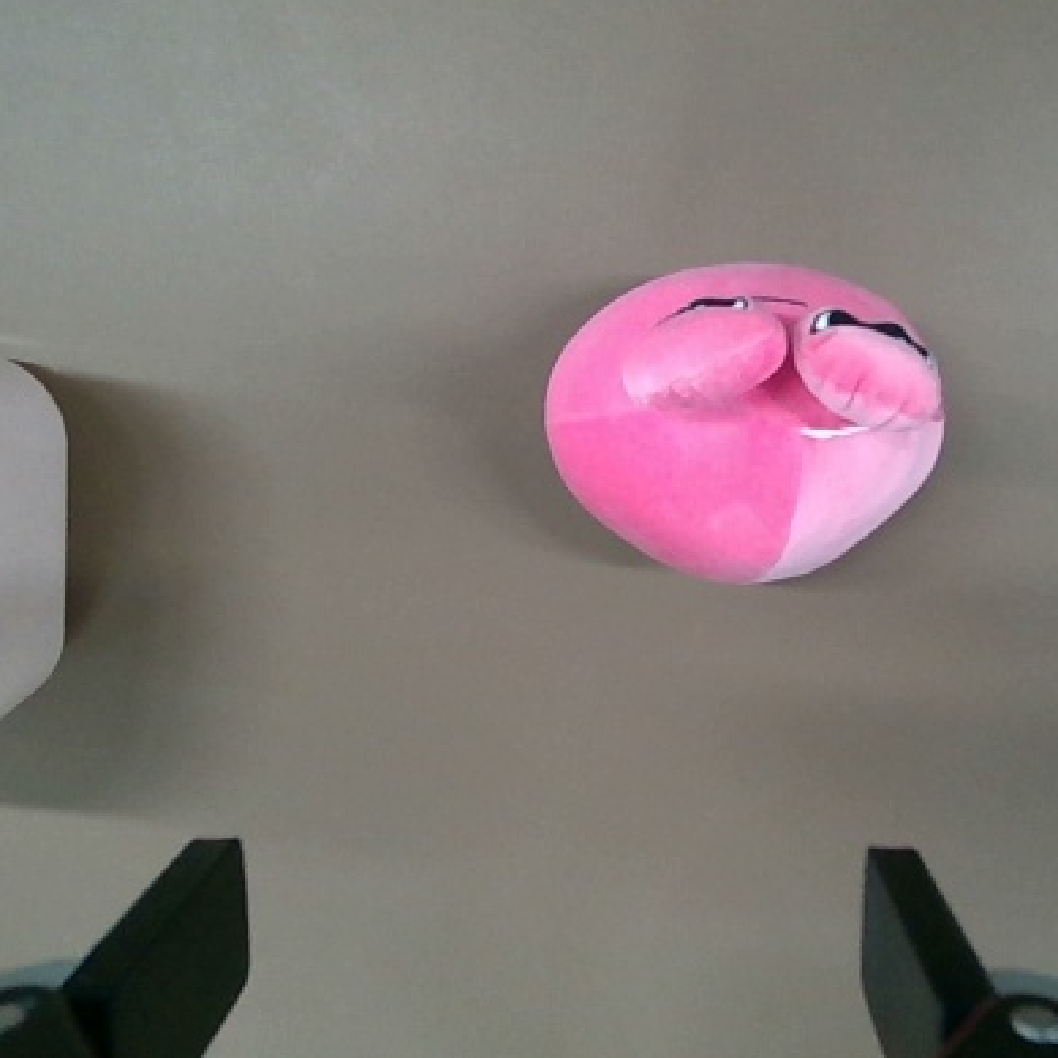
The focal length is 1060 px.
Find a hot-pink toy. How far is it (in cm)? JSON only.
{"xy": [746, 412], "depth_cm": 40.8}
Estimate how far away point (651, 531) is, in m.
0.468
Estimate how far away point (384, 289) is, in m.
0.556
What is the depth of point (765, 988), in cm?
62.3
